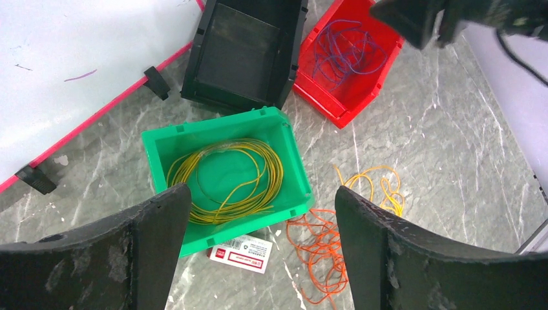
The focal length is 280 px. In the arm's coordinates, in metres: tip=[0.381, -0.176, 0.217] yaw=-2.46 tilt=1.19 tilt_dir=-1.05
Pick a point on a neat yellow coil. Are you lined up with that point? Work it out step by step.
Neat yellow coil: pixel (254, 205)
Spot straight below the gripper: (208, 213)
Error right in the image ≈ 0.056 m
Error up in the image ≈ 0.011 m
Image right, in the arm's axes = (cos(yaw), sin(yaw)) = (cos(-2.46), sin(-2.46)) = (-0.777, -0.630)
Image up, in the arm's axes = (-sin(yaw), cos(yaw)) = (0.630, -0.777)
Move = error right × image right + error up × image up = 0.056 × (-0.777, -0.630) + 0.011 × (0.630, -0.777) = (-0.037, -0.044) m
Goal = tip + move = (0.381, -0.176) + (-0.037, -0.044) = (0.344, -0.220) m
Distance to move = √((-0.037)² + (-0.044)²) = 0.057 m
Lined up (within 0.02 m)? 0.057 ≥ 0.02, so no
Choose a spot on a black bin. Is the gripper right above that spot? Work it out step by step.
Black bin: pixel (240, 74)
Spot straight below the gripper: (208, 213)
Error right in the image ≈ 0.033 m
Error up in the image ≈ 0.192 m
Image right, in the arm's axes = (cos(yaw), sin(yaw)) = (cos(-2.46), sin(-2.46)) = (-0.777, -0.630)
Image up, in the arm's axes = (-sin(yaw), cos(yaw)) = (0.630, -0.777)
Move = error right × image right + error up × image up = 0.033 × (-0.777, -0.630) + 0.192 × (0.630, -0.777) = (0.095, -0.170) m
Goal = tip + move = (0.381, -0.176) + (0.095, -0.170) = (0.476, -0.346) m
Distance to move = √(0.095² + (-0.170)²) = 0.195 m
Lined up (within 0.02 m)? 0.195 ≥ 0.02, so no
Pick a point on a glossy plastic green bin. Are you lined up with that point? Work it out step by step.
Glossy plastic green bin: pixel (227, 168)
Spot straight below the gripper: (208, 213)
Error right in the image ≈ 0.020 m
Error up in the image ≈ 0.057 m
Image right, in the arm's axes = (cos(yaw), sin(yaw)) = (cos(-2.46), sin(-2.46)) = (-0.777, -0.630)
Image up, in the arm's axes = (-sin(yaw), cos(yaw)) = (0.630, -0.777)
Move = error right × image right + error up × image up = 0.020 × (-0.777, -0.630) + 0.057 × (0.630, -0.777) = (0.020, -0.057) m
Goal = tip + move = (0.381, -0.176) + (0.020, -0.057) = (0.401, -0.233) m
Distance to move = √(0.020² + (-0.057)²) = 0.060 m
Lined up (within 0.02 m)? 0.060 ≥ 0.02, so no
